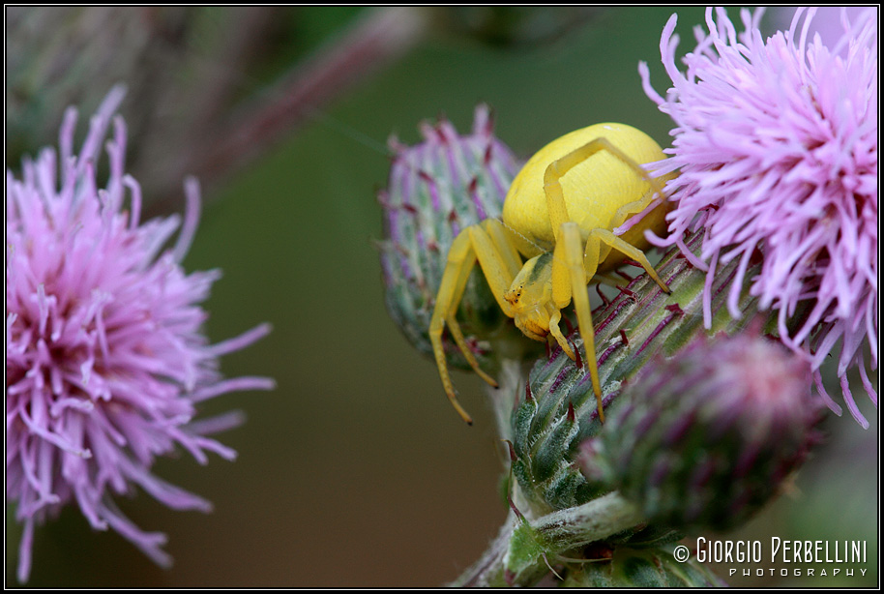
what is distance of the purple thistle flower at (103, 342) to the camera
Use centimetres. 4.5
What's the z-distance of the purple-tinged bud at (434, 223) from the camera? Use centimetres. 4.9
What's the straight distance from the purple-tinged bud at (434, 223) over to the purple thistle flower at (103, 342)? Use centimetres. 1.4
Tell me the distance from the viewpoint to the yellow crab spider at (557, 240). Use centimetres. 4.1
